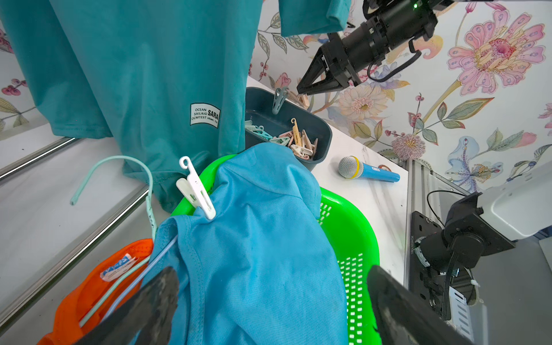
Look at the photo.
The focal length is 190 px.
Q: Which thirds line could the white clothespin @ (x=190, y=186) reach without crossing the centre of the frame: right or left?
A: Left
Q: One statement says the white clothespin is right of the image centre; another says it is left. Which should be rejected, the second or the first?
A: The first
